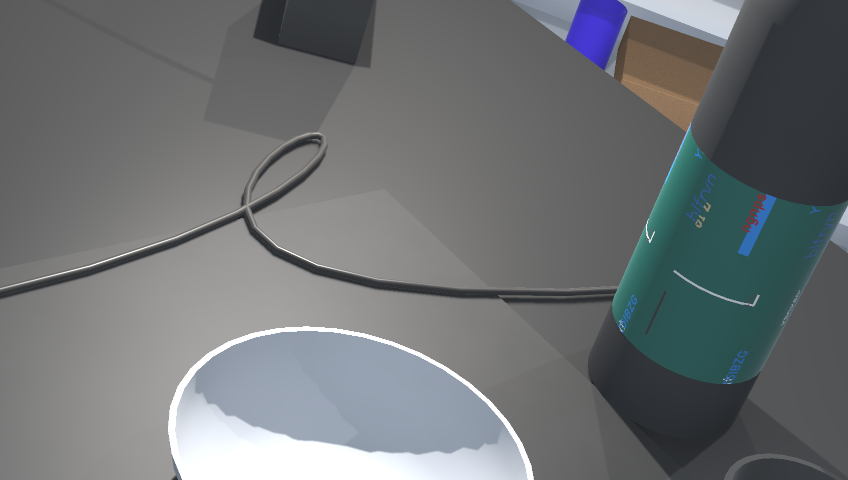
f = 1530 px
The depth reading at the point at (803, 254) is 76 cm.
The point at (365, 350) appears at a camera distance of 74 cm.
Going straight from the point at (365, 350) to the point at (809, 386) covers 30 cm.
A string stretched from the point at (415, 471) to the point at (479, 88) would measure 42 cm.
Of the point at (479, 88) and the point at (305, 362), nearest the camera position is the point at (305, 362).
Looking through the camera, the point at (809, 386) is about 89 cm away.
